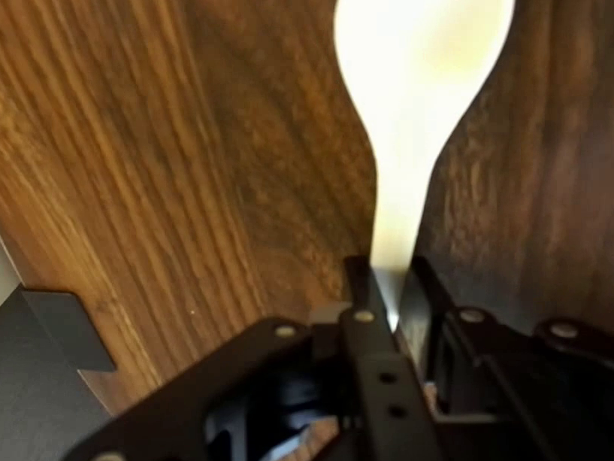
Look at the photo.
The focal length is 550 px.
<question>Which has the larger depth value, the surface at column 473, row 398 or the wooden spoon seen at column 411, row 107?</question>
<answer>The wooden spoon seen at column 411, row 107.</answer>
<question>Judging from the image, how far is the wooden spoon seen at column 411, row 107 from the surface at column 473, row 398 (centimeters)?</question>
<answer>7.0 centimeters.</answer>
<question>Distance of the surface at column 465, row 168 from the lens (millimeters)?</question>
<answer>152 millimeters.</answer>
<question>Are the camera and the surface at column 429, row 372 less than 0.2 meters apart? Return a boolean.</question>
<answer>True</answer>
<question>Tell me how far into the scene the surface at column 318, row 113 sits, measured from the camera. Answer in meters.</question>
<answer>0.152 meters.</answer>
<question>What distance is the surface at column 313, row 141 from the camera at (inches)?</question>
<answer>6.2 inches.</answer>
